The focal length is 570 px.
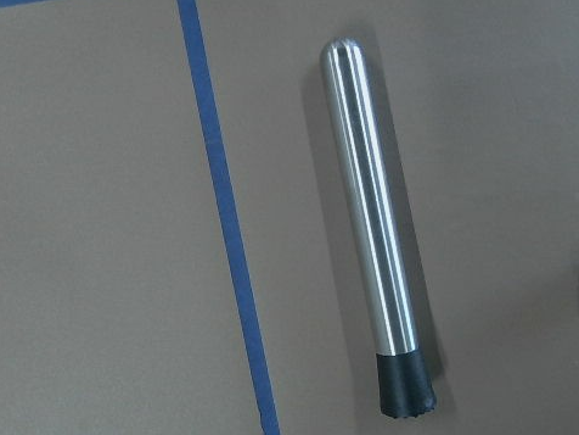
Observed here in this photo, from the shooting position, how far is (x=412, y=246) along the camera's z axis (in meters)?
0.323

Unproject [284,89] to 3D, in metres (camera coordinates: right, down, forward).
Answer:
(-0.003, -0.071, 0.320)

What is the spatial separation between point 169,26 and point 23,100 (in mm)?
88

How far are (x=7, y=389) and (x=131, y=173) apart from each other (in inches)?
5.53

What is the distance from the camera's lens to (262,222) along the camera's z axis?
32.3cm

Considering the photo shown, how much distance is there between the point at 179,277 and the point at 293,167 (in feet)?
0.293

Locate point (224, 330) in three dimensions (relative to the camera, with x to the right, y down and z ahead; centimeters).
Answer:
(-3.7, 6.5, 32.5)

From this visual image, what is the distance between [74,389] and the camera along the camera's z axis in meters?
0.325

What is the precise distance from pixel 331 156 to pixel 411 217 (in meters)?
0.058

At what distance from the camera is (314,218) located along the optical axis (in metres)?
0.323

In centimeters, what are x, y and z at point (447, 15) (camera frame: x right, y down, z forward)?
(8.9, -11.4, 31.9)

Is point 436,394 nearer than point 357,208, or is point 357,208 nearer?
point 357,208

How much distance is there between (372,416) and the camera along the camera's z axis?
0.328m

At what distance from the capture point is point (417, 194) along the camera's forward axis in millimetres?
323

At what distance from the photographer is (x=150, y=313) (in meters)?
0.324

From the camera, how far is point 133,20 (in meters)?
0.318

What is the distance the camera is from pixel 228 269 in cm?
32.4

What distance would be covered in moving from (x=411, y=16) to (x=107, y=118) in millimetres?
178

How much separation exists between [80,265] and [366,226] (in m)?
0.160
